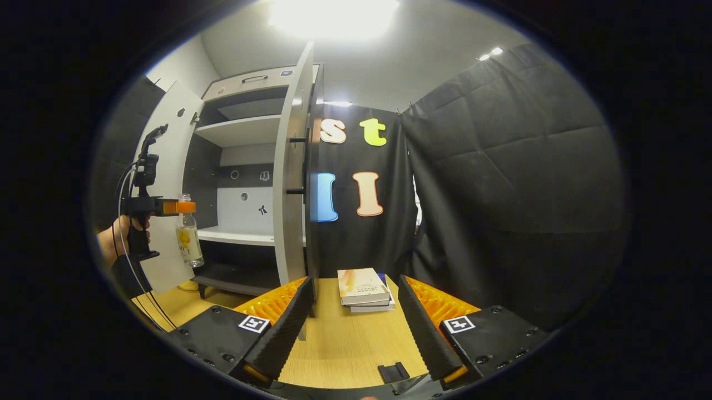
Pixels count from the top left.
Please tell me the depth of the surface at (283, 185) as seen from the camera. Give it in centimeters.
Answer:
Depth: 26.5 cm.
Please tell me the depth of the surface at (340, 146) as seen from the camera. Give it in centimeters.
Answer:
Depth: 108.3 cm.
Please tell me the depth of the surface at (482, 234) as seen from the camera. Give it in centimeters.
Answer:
Depth: 63.1 cm.
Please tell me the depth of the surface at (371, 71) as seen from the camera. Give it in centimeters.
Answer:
Depth: 112.0 cm.
